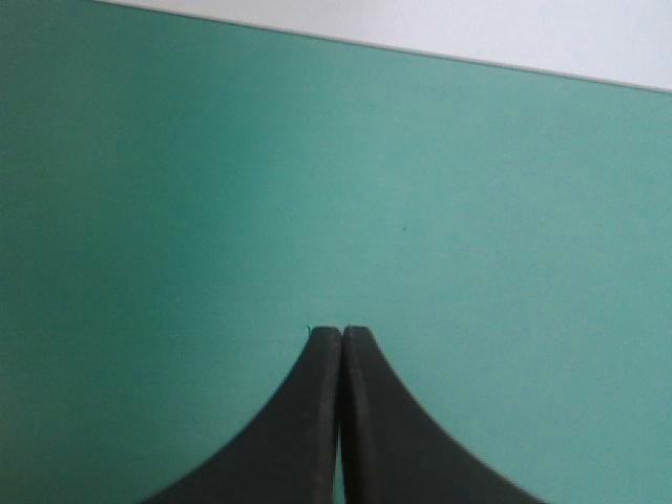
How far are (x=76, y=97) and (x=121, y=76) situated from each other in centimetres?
3.7

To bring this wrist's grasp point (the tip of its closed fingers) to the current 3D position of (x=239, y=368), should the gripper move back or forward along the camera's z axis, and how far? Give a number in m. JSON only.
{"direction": "forward", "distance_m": 0.198}

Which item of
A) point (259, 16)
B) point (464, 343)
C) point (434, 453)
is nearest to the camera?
point (434, 453)

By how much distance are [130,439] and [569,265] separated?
290 millimetres

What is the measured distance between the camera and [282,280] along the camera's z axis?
0.338 metres

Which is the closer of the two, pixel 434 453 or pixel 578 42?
pixel 434 453

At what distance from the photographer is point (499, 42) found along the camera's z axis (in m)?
0.399

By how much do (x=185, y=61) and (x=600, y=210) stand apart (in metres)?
0.320

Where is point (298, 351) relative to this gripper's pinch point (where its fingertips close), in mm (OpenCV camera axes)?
(-24, 45, 200)

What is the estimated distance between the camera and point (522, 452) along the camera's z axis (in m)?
0.296

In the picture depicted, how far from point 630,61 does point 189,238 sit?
34.9 cm

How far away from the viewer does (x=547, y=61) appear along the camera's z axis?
399 mm

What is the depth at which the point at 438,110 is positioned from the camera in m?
0.380

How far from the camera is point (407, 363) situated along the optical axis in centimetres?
31.6

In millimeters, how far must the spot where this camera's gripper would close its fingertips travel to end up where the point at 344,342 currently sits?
16

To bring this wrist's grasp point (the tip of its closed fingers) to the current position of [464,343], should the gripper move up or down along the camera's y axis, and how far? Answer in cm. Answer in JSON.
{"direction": "down", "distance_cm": 3.9}

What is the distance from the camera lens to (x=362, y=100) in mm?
385

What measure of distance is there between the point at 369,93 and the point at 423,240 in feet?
0.399

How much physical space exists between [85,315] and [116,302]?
0.066ft

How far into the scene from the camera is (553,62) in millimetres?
398

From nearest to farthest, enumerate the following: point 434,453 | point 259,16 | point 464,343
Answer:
point 434,453, point 464,343, point 259,16

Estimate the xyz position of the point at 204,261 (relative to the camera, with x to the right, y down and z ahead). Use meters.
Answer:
(-0.087, 0.023, 0.345)

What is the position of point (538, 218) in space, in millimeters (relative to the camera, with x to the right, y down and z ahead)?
(135, -6, 346)

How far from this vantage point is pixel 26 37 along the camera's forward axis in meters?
0.418

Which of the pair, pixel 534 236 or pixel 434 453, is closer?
pixel 434 453

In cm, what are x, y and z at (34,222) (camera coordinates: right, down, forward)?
(-20.7, -0.4, 36.1)

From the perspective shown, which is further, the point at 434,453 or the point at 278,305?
the point at 278,305
